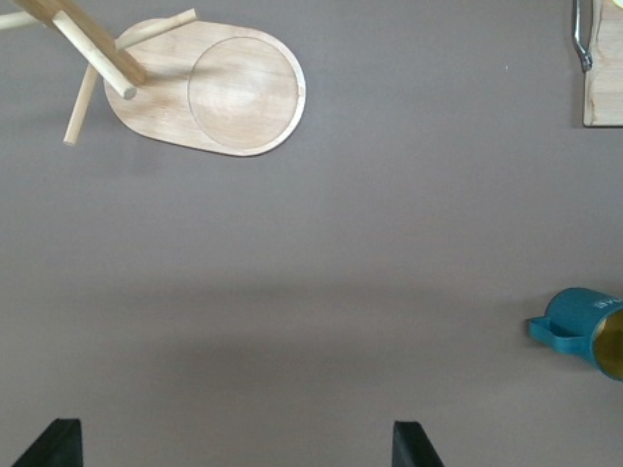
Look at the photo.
The depth at point x=135, y=443 is 60.3 centimeters.
distance from point x=573, y=217 to point x=135, y=443 is roughly 57.4 centimeters
The distance from the camera to point x=37, y=272 is 57.1 centimeters.
The distance between the lens and point x=573, y=217 is 62.7 centimeters.
The z-distance from the camera to point x=570, y=21 is 59.9 centimeters.
The camera is separated from point x=175, y=318 by 59.2 centimeters.
Point x=532, y=277 sits 63.0 centimeters from the camera.
